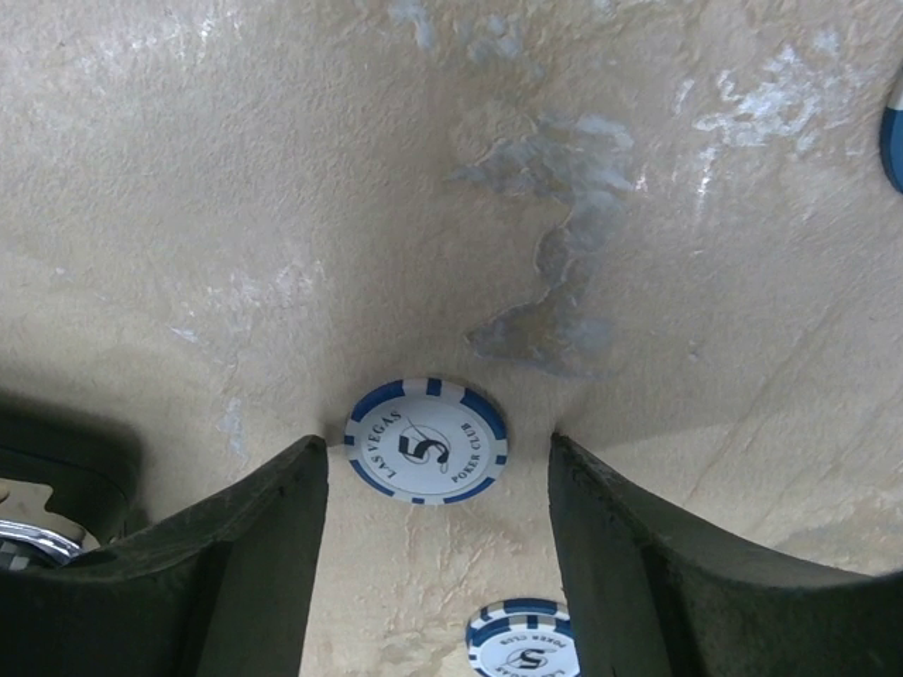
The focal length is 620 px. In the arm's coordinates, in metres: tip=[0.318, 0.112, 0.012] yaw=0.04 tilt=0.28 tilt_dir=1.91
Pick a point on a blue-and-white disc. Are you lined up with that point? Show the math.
Blue-and-white disc: pixel (423, 433)
Going straight down, the gripper lands at: (438, 453)
Gap right in the image: about -0.003 m
Gap up in the image: about 0.006 m
Image right, in the arm's axes = (cos(yaw), sin(yaw)) = (cos(0.04), sin(0.04)) = (0.999, 0.040)
Image up, in the arm's axes = (-sin(yaw), cos(yaw)) = (-0.040, 0.999)
Move = gap right * image right + gap up * image up = -0.003 * (0.999, 0.040) + 0.006 * (-0.040, 0.999) = (-0.003, 0.006) m
New position = tip + move = (0.318, 0.112) + (-0.003, 0.006) = (0.315, 0.118) m
Length of the move = sqrt((-0.003)^2 + 0.006^2) = 0.007 m
Lined up (within 0.02 m)? 0.007 < 0.02, so yes
